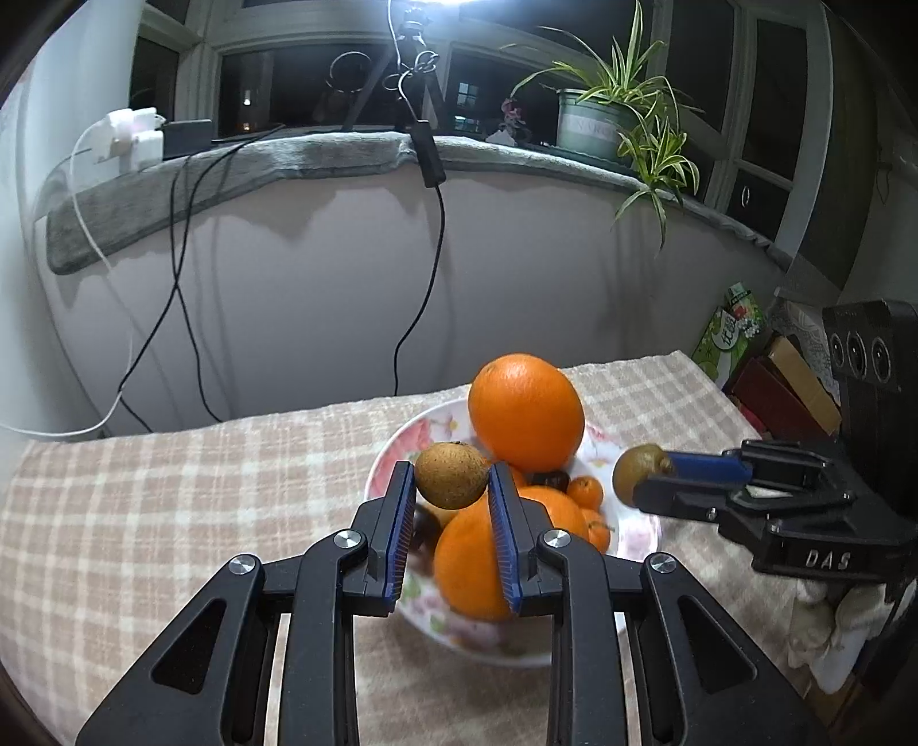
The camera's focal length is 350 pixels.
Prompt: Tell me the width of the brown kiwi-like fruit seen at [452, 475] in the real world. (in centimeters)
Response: 2.4 centimeters

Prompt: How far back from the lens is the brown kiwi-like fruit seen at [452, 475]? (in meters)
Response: 0.108 meters

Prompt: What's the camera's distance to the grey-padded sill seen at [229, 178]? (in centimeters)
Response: 24.0 centimeters

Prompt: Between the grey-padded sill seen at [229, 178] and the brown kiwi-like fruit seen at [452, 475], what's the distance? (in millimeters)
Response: 329 millimeters

